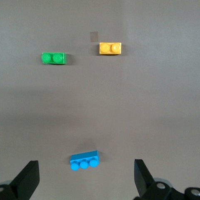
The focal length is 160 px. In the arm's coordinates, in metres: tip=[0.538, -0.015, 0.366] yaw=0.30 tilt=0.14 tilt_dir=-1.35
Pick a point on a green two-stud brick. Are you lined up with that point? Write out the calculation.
Green two-stud brick: pixel (53, 57)
Spot straight below the gripper: (95, 94)
Offset right in the image ≈ -0.114 m
Offset up in the image ≈ 0.118 m
Image right, in the arm's axes = (cos(yaw), sin(yaw)) = (cos(0.30), sin(0.30)) = (0.955, 0.296)
Image up, in the arm's axes = (-sin(yaw), cos(yaw)) = (-0.296, 0.955)
Move = offset right * image right + offset up * image up = -0.114 * (0.955, 0.296) + 0.118 * (-0.296, 0.955) = (-0.144, 0.079) m
New position = tip + move = (0.538, -0.015) + (-0.144, 0.079) = (0.394, 0.064) m
Distance to move = sqrt((-0.144)^2 + 0.079^2) = 0.164 m
Lined up (within 0.02 m)? 0.164 >= 0.02, so no
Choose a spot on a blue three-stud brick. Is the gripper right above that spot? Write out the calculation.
Blue three-stud brick: pixel (84, 160)
Spot straight below the gripper: (95, 94)
Offset right in the image ≈ -0.043 m
Offset up in the image ≈ -0.216 m
Image right, in the arm's axes = (cos(yaw), sin(yaw)) = (cos(0.30), sin(0.30)) = (0.955, 0.296)
Image up, in the arm's axes = (-sin(yaw), cos(yaw)) = (-0.296, 0.955)
Move = offset right * image right + offset up * image up = -0.043 * (0.955, 0.296) + (-0.216) * (-0.296, 0.955) = (0.023, -0.219) m
New position = tip + move = (0.538, -0.015) + (0.023, -0.219) = (0.561, -0.234) m
Distance to move = sqrt(0.023^2 + (-0.219)^2) = 0.220 m
Lined up (within 0.02 m)? 0.220 >= 0.02, so no
